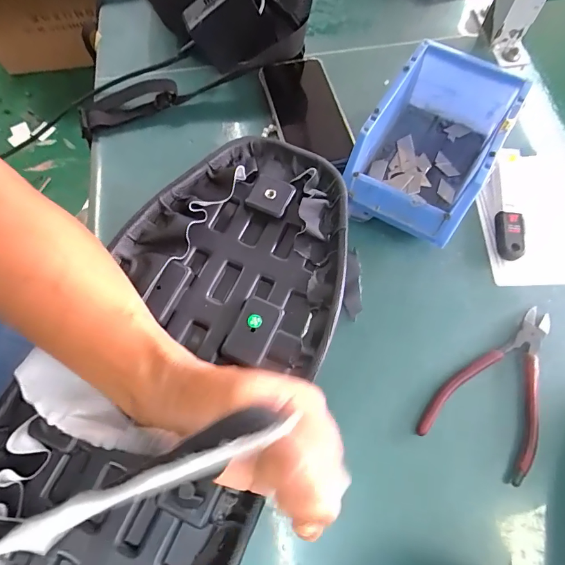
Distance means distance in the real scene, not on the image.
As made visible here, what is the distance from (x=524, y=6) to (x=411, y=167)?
25.7cm

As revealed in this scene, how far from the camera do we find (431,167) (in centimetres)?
43.9

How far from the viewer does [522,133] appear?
435 mm

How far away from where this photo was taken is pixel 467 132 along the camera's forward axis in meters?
0.456

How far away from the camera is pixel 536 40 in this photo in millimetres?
696

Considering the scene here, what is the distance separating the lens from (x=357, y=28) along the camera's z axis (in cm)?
54.6

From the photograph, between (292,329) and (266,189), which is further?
(266,189)

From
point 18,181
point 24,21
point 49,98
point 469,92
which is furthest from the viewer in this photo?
point 49,98

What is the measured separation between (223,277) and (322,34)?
420mm

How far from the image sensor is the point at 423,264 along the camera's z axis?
15.46 inches

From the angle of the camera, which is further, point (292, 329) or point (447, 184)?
point (447, 184)

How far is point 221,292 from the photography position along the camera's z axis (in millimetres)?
307

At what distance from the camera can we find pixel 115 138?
47.2 cm

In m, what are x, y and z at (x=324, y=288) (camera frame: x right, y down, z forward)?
(0.033, 0.005, 0.303)

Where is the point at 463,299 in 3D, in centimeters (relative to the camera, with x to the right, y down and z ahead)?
(17.7, 1.7, 38.3)

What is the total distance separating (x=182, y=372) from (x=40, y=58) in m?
1.880

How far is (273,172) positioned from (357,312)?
15.2 centimetres

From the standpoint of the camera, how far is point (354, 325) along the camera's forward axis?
370 millimetres

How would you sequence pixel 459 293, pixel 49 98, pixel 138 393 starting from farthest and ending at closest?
pixel 49 98 → pixel 459 293 → pixel 138 393

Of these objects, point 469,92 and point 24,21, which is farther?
point 24,21

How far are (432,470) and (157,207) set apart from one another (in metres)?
0.321

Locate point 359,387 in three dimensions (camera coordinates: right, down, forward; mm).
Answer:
(70, 95, 354)

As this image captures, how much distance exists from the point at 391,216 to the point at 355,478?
0.245 metres
